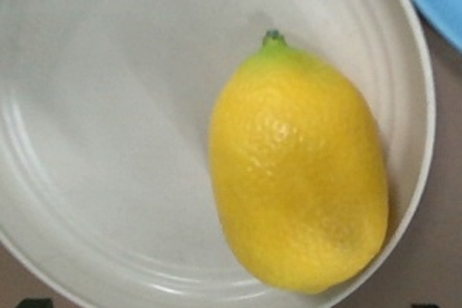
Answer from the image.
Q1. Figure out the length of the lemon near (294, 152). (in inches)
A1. 3.6 inches

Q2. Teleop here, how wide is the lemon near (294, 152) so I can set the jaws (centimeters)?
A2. 5.8 centimeters

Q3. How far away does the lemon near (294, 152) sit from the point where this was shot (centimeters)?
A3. 19.0 centimeters

